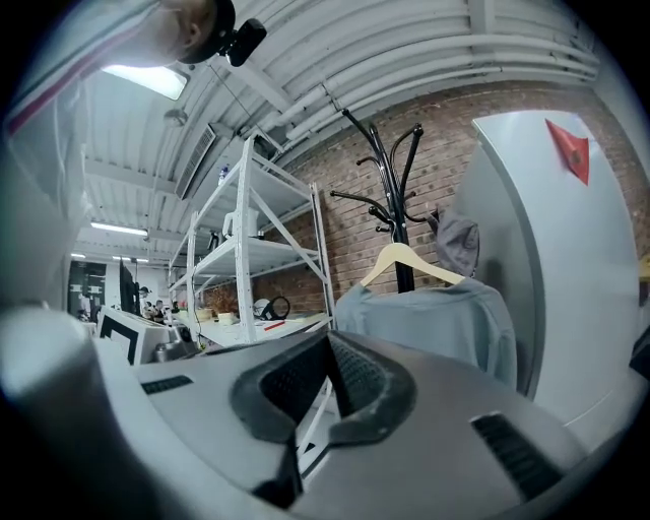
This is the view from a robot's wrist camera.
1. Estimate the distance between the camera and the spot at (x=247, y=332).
Approx. 49 cm.
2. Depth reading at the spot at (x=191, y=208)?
Approx. 232 cm.
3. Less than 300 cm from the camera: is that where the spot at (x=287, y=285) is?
Yes.
